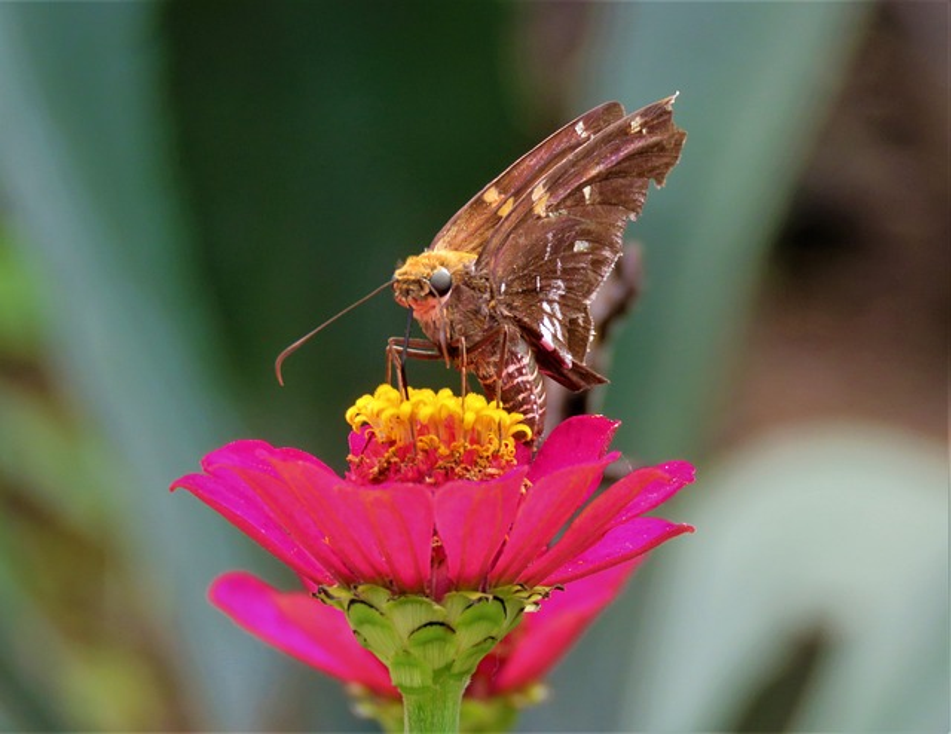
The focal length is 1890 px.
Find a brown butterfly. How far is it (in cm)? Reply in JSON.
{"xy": [537, 256], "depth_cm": 17.6}
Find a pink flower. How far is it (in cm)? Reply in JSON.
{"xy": [445, 498], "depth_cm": 14.7}
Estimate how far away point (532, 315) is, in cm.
17.7
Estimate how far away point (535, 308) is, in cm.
17.7
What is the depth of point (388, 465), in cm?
17.1
